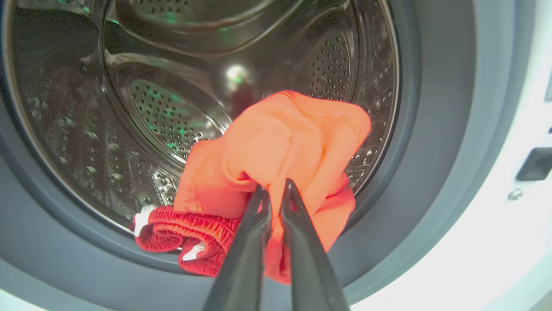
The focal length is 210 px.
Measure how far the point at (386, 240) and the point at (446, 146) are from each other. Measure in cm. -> Close to 7.5 centimetres.
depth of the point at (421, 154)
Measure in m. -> I'd estimate 0.121 metres.
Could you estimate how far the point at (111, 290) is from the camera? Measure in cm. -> Its depth is about 17.5 centimetres.
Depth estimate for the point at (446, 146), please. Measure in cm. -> The camera is 11.3 centimetres from the point at (446, 146).
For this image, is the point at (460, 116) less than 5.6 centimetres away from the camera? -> no
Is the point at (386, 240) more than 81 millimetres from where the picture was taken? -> yes
